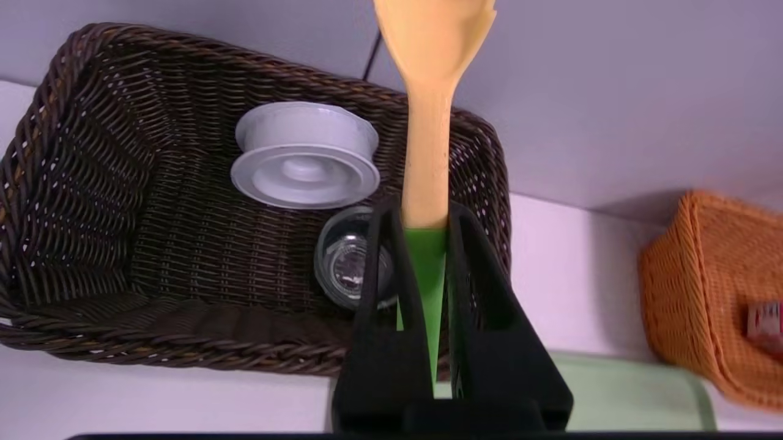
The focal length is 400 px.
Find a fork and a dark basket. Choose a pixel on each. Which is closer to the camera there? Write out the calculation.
Fork: at (428, 121), depth ≈ 11.7 cm
Dark basket: at (79, 183), depth ≈ 24.3 cm
Compare the depths: 11.7 < 24.3
Closer: fork
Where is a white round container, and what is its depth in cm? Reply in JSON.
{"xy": [304, 165], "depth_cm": 29.2}
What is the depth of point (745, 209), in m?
0.414
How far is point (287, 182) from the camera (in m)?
0.308
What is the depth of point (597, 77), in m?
0.271
